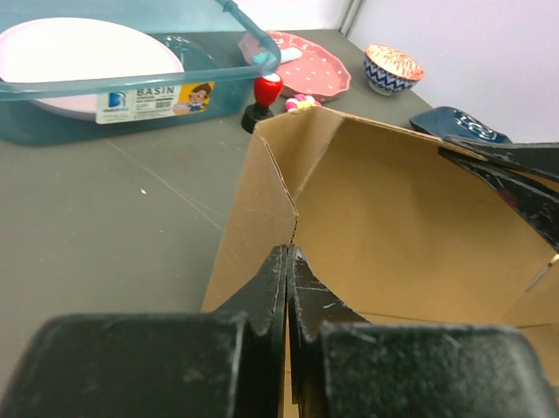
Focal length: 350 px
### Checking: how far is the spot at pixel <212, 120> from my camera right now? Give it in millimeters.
451 millimeters from the camera.

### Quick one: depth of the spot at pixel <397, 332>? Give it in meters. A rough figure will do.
About 0.03 meters.

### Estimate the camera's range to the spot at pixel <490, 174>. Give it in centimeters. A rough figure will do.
Maybe 18 centimeters.

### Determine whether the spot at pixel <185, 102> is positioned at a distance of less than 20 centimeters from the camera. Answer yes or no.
no

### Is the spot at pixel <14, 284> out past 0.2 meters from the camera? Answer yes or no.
yes

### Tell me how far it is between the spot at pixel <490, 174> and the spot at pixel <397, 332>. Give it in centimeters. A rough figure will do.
Roughly 18 centimeters.

